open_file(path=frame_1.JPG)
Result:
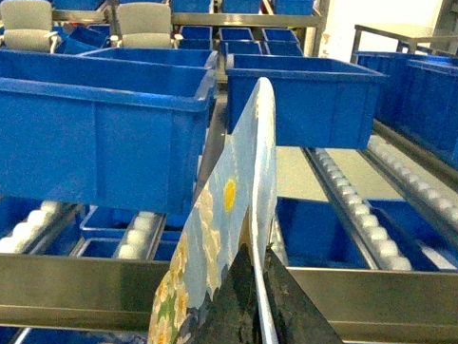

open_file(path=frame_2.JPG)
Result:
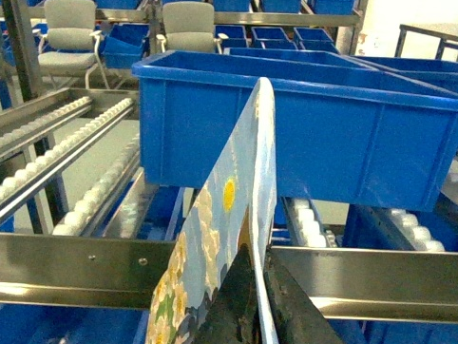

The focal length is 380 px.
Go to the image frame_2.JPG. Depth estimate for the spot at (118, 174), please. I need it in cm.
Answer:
Approx. 68.5 cm.
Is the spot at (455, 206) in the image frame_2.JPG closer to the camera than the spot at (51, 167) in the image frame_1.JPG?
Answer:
No.
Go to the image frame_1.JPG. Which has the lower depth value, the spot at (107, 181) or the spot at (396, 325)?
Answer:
The spot at (396, 325).
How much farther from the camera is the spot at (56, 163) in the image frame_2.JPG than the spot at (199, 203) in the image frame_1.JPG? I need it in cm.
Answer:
58.5 cm.
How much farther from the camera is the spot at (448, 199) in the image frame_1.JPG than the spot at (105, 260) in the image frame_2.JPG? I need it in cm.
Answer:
19.7 cm.
